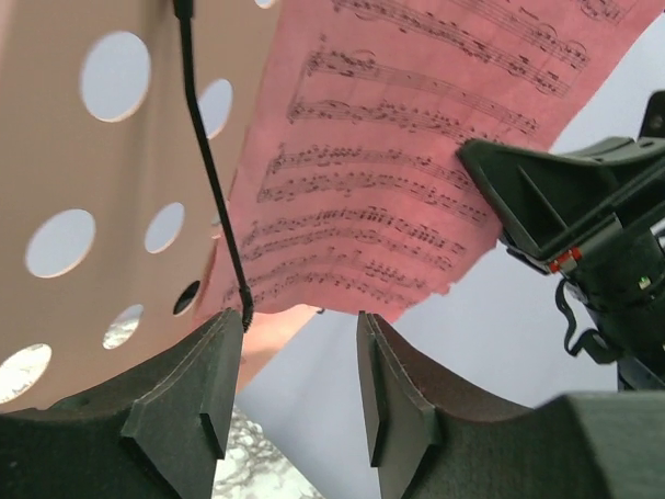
Which side would I find the pink sheet-music page located at <359, 214> on relative to my fingers, left or right?
Right
How much further along its pointing direction must the tool tip go to reach the level of the pink sheet-music page located at <359, 214>? Spell it out.
Twelve centimetres
